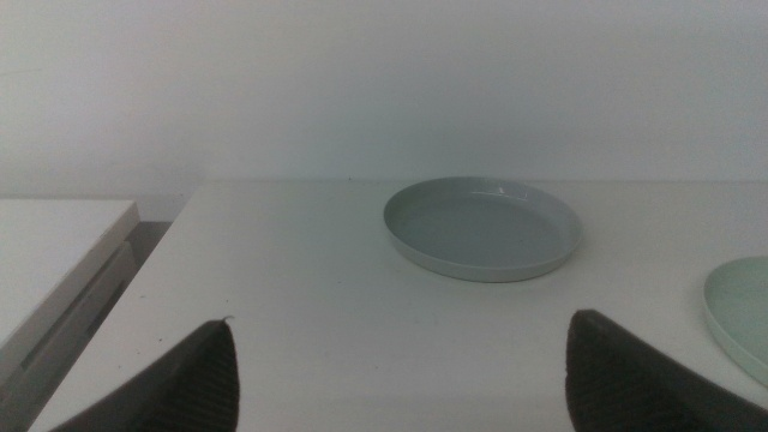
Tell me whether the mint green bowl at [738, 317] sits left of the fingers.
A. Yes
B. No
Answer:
B
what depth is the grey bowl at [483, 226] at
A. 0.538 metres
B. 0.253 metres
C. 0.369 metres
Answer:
A
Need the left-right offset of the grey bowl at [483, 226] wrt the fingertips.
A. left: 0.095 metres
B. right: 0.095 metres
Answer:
B
